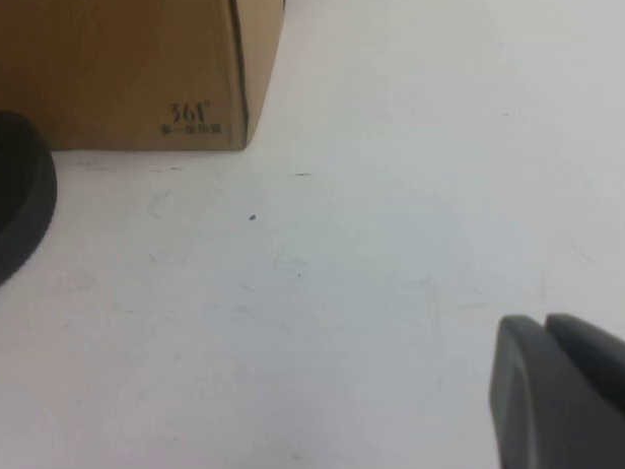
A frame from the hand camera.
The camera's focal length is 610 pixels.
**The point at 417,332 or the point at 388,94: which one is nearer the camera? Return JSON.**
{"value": "point at 417,332"}

